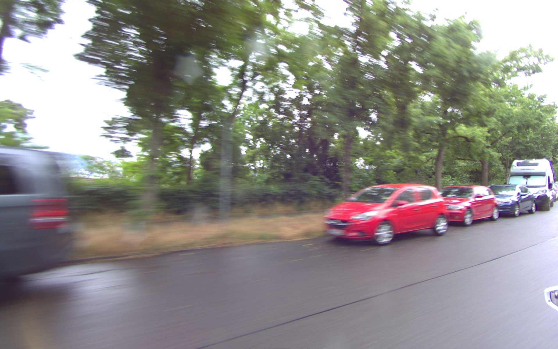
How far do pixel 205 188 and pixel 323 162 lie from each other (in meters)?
9.65

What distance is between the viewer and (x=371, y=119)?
10.3 metres

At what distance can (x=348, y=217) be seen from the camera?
23.2 ft

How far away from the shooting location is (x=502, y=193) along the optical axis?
13263 mm

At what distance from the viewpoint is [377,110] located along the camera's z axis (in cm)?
1018

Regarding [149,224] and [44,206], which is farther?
[149,224]

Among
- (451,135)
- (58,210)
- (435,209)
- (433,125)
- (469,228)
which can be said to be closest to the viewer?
(58,210)

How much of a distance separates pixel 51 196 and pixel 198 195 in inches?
303

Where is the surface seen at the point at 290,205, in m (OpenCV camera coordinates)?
(0.43, 1.30, 13.60)

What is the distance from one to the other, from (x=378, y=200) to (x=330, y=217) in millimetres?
1315

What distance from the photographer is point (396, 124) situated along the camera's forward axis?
11811mm

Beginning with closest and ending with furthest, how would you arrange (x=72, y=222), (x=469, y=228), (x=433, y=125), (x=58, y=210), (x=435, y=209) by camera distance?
1. (x=58, y=210)
2. (x=72, y=222)
3. (x=435, y=209)
4. (x=469, y=228)
5. (x=433, y=125)

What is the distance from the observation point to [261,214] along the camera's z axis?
1147cm

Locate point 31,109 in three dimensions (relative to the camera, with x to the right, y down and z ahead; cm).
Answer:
(-1431, -368, 1638)

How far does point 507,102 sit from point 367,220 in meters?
19.3

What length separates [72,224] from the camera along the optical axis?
14.6 ft

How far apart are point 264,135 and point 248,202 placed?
6402mm

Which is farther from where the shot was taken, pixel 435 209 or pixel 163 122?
pixel 435 209

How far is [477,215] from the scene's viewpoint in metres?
11.0

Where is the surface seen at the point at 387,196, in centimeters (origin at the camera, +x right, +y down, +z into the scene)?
(274, 50, 738)

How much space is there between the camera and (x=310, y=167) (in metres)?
17.5

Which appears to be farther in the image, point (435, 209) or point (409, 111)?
point (409, 111)

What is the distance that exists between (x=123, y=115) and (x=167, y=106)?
409cm
